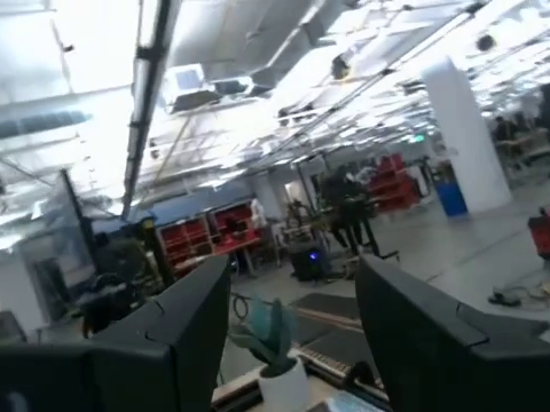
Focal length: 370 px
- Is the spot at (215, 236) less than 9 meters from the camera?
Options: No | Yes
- Yes
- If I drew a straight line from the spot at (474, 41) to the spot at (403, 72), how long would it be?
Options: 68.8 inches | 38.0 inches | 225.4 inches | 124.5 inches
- 38.0 inches
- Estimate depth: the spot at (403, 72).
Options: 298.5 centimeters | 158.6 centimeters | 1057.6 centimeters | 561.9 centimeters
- 561.9 centimeters
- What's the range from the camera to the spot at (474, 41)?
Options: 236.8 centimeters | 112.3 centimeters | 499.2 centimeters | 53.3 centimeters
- 499.2 centimeters
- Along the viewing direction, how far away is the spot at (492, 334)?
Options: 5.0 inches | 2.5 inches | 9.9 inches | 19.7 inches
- 2.5 inches
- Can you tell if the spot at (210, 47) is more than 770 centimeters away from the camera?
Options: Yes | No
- No
